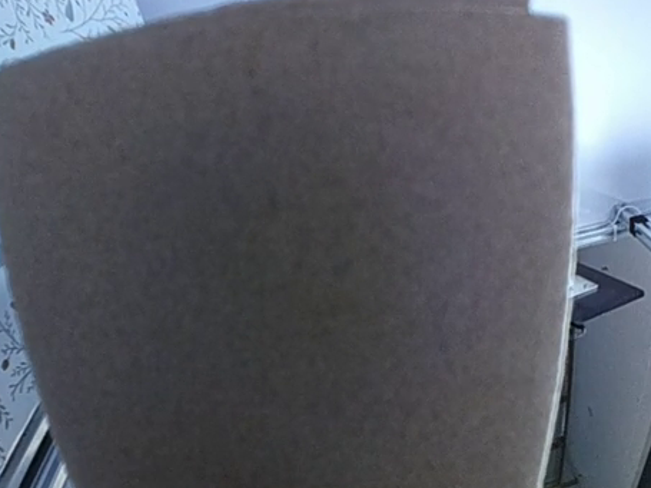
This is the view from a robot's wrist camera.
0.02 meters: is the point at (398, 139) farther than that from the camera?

yes

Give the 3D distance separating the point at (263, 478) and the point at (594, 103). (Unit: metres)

0.889

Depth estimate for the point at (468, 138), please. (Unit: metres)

0.045

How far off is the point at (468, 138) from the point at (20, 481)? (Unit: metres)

0.332

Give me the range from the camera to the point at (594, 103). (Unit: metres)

0.748

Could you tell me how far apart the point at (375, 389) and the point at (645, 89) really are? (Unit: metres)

0.945

